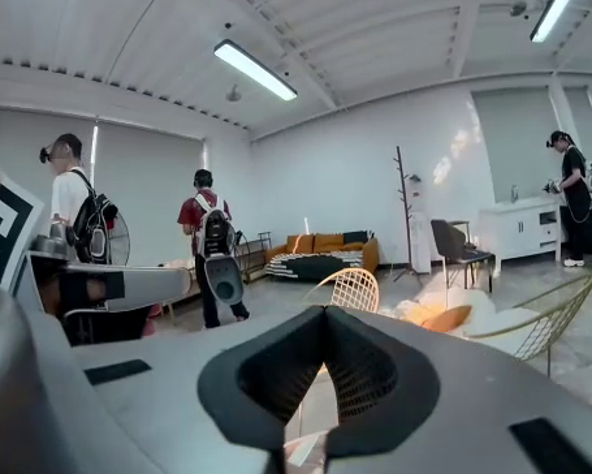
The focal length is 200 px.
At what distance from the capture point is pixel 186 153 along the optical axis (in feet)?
9.58

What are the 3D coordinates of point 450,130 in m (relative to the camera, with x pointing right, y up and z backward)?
(2.147, 1.447, -1.989)

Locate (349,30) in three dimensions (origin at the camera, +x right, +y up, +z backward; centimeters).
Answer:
(47.2, 208.3, -131.0)

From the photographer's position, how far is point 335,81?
7.434 feet

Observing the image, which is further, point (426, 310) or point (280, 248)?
point (280, 248)

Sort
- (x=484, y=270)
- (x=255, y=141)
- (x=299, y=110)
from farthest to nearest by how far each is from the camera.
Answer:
(x=255, y=141), (x=299, y=110), (x=484, y=270)

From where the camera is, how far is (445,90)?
6.158 feet

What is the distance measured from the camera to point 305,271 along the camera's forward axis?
2953 millimetres

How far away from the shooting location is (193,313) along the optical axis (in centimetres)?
244.9

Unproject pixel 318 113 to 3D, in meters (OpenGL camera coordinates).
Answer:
(0.331, 2.077, -2.927)

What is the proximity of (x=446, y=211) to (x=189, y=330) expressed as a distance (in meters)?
3.53

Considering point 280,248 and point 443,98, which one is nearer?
point 443,98

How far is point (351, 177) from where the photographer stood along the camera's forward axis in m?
2.94

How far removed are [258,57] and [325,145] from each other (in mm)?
1741

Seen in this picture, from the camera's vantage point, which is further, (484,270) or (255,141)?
(255,141)

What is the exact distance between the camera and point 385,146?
2556 mm

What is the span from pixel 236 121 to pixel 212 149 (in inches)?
28.48

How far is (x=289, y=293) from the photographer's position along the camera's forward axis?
8.964 feet

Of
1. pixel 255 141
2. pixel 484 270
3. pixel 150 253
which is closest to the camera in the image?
pixel 484 270

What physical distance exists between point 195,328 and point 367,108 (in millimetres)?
3800

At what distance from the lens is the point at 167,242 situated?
274.9 centimetres

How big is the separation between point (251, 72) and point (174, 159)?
193.9 centimetres

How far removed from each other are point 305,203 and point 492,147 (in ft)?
10.23
